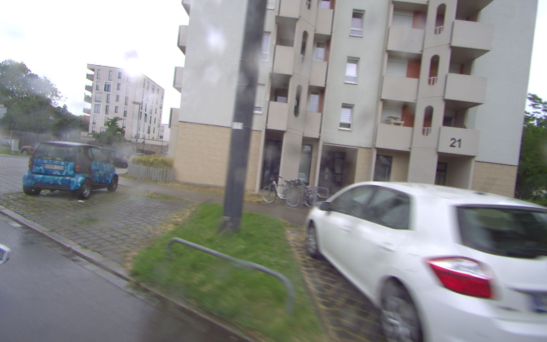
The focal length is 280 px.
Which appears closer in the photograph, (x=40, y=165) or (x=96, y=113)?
(x=40, y=165)

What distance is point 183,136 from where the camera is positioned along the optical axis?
48.7 feet

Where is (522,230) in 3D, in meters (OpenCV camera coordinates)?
(2.33, 0.47, 2.64)

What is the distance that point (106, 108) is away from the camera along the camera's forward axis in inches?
2881

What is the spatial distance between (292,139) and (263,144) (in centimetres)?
153

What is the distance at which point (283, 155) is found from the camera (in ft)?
45.5

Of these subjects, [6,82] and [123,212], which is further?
[6,82]

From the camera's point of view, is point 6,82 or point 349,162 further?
point 6,82

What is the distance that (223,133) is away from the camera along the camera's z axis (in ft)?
48.6

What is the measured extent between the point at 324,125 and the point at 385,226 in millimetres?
12395

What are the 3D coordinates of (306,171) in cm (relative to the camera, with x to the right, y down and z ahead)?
(180, -39, 1598)

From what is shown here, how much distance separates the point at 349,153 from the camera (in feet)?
61.3

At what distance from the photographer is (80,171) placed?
774cm

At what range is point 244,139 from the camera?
5.31m

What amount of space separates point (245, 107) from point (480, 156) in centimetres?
1691

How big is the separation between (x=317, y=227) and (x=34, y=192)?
8012 millimetres

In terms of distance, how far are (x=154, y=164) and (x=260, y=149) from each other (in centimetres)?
573

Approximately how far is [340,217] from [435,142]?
13293 mm

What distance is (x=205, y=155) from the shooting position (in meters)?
14.9

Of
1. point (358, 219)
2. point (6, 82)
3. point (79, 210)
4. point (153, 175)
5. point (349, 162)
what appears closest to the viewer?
point (358, 219)

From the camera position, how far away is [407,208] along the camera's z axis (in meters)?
2.81

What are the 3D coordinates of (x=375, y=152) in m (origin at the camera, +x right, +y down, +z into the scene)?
(5.71, -1.46, 15.95)

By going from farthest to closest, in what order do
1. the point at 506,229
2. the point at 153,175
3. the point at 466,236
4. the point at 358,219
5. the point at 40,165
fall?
the point at 153,175
the point at 40,165
the point at 358,219
the point at 506,229
the point at 466,236
